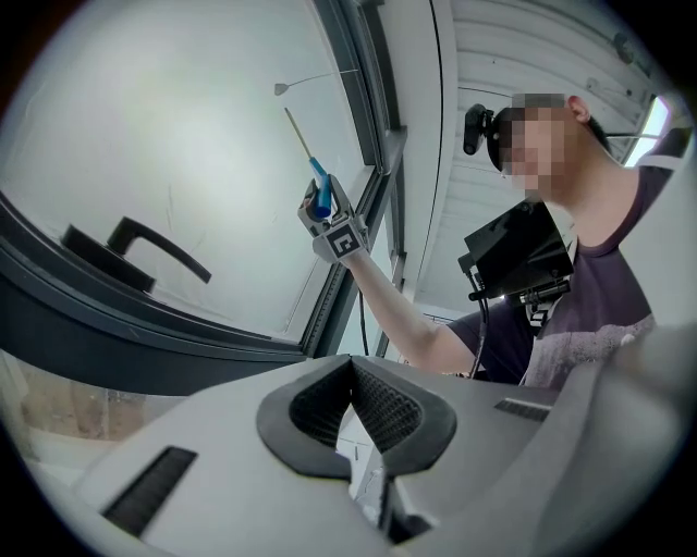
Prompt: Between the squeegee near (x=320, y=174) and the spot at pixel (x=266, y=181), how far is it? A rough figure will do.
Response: Straight line: 11 centimeters.

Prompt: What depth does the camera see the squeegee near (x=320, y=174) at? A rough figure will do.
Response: 31 centimeters, roughly.

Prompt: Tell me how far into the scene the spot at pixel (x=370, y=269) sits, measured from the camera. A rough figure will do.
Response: Estimated at 29 centimeters.

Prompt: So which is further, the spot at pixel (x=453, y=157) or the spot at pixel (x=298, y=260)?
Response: The spot at pixel (x=453, y=157) is deeper.

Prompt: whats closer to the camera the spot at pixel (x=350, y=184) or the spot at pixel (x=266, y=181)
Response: The spot at pixel (x=266, y=181) is closest.

